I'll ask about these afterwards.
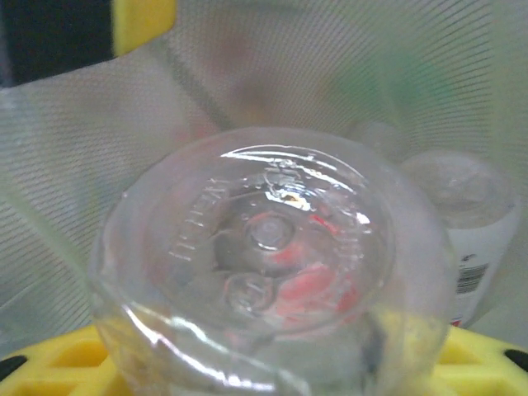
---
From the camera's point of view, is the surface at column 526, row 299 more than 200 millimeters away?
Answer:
yes
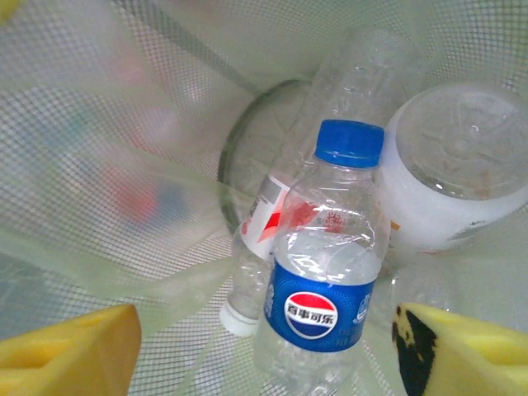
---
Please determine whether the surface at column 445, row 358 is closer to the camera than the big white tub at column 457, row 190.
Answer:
yes
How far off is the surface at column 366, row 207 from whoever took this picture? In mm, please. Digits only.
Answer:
154
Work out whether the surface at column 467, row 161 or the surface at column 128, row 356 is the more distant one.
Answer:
surface at column 467, row 161
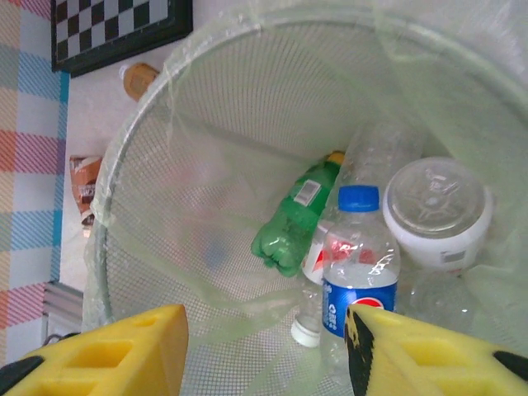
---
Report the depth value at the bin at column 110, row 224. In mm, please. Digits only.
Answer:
218
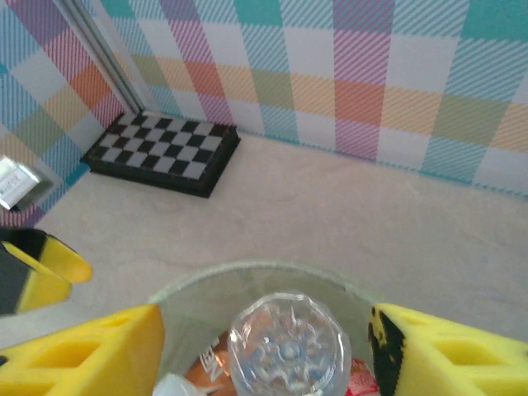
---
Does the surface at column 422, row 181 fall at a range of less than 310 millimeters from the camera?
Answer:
no
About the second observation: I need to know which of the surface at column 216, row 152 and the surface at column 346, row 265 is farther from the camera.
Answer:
surface at column 216, row 152
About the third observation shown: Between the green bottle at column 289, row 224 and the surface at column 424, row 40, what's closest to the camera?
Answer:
surface at column 424, row 40
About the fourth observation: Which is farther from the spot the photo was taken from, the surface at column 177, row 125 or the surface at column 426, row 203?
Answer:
surface at column 177, row 125
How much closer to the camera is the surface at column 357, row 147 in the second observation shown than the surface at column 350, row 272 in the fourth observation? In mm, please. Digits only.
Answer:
383
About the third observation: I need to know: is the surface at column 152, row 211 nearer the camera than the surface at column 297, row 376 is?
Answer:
yes
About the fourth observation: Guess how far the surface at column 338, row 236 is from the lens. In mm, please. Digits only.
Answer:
573
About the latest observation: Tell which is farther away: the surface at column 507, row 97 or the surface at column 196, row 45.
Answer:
surface at column 196, row 45
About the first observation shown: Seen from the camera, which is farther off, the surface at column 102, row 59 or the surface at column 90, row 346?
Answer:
surface at column 102, row 59
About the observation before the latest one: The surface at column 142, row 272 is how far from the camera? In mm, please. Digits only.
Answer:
243
